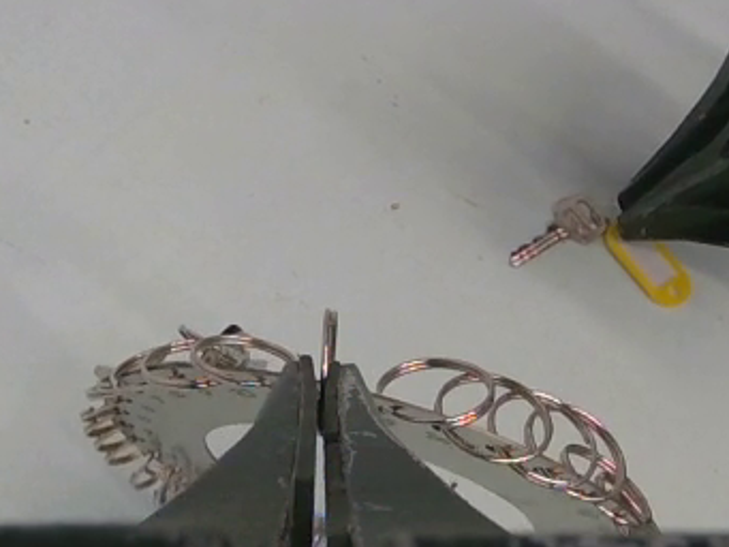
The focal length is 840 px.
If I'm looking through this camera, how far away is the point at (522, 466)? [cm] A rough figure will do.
19 cm
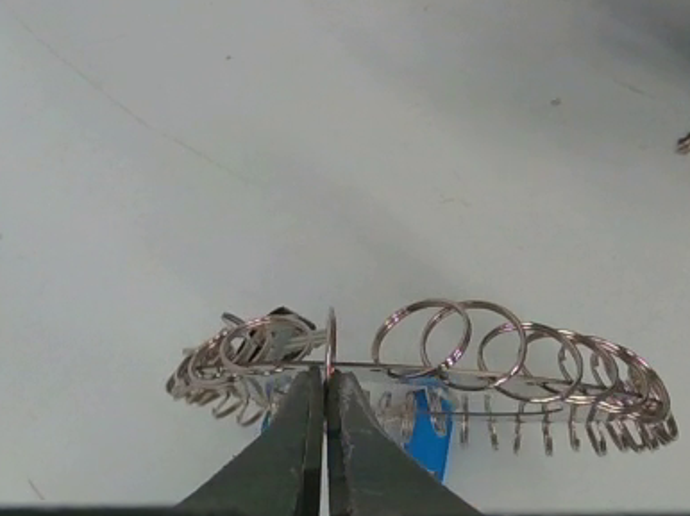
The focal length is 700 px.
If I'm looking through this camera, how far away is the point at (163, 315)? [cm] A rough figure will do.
37 cm
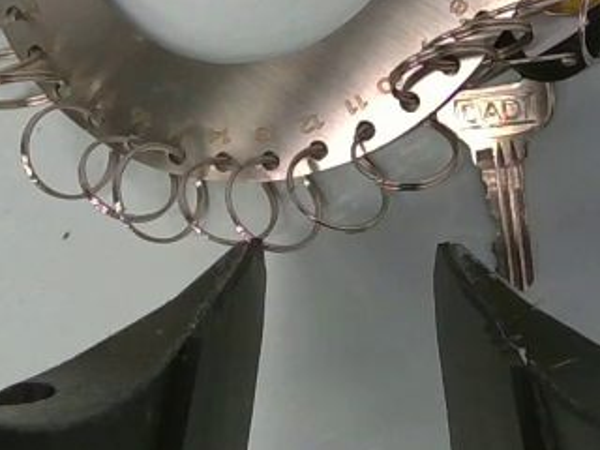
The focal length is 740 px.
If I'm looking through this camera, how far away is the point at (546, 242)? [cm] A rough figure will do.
16 cm
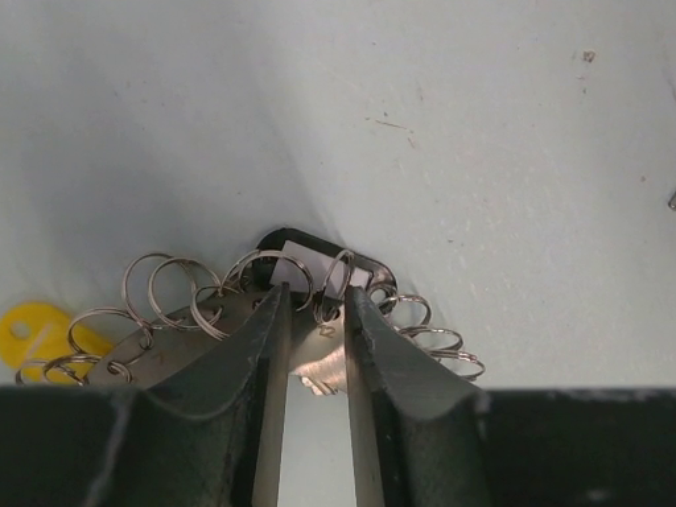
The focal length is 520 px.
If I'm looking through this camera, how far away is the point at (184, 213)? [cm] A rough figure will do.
15 cm
